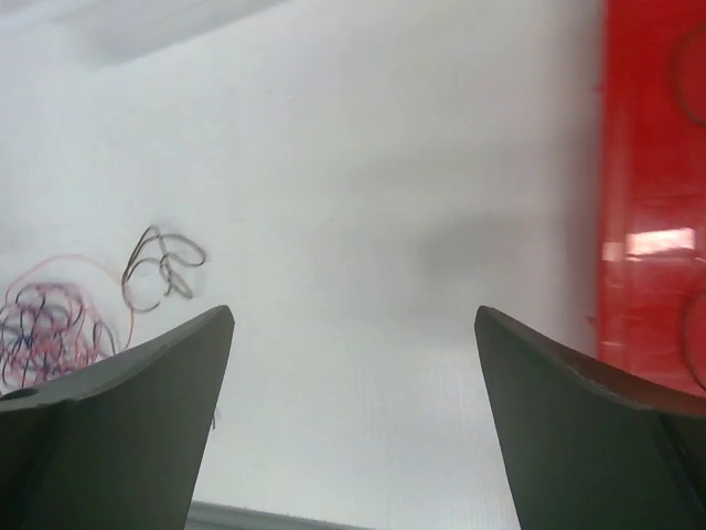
the surface at (429, 240) depth estimate - 33.1 centimeters.
range the surface at (404, 228) to the surface at (611, 395) - 26.9 centimeters.
depth reading for the surface at (611, 395) - 7.4 centimeters.
